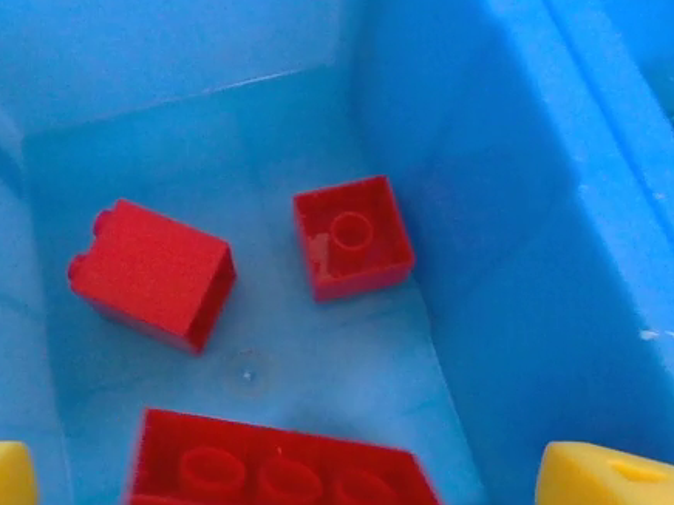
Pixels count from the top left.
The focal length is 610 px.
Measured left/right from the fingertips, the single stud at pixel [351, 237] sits 21 mm right.
